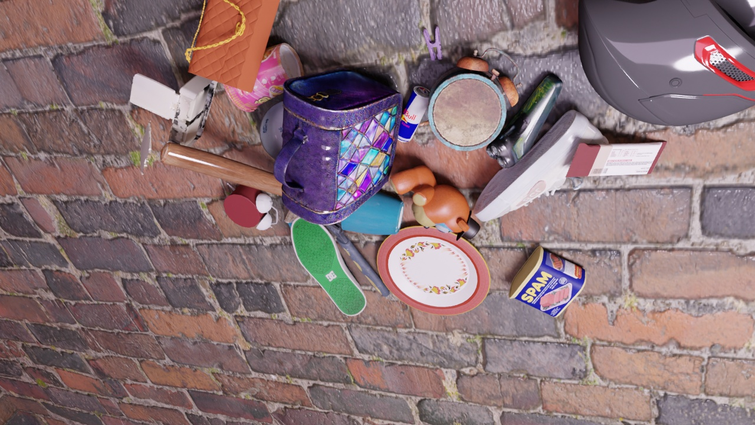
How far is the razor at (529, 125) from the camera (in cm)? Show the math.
Edges: (562, 81), (497, 161)
True size across the line of sight ≈ 15.3 cm
Size in pixels = sqrt((562 - 497)^2 + (161 - 81)^2) = 103 px
Focal length ≈ 540 px
Depth = focal length * true size / size in pixels = 540 * 15.3 / 103 = 80.2 cm
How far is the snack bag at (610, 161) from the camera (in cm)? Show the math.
Edges: (571, 160), (658, 159)
True size across the line of sight ≈ 12.6 cm
Size in pixels = sqrt((658 - 571)^2 + (160 - 159)^2) = 87 px
Depth = focal length * true size / size in pixels = 540 * 12.6 / 87 = 78.2 cm
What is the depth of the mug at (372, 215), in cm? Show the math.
Edges: (341, 221), (401, 221)
True size across the line of sight ≈ 11.3 cm
Size in pixels = 401 - 341 = 60 px
Depth = focal length * true size / size in pixels = 540 * 11.3 / 60 = 101.7 cm
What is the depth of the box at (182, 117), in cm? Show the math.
Edges: (142, 74), (142, 173)
True size across the line of sight ≈ 17.3 cm
Size in pixels = 173 - 74 = 99 px
Depth = focal length * true size / size in pixels = 540 * 17.3 / 99 = 94.4 cm
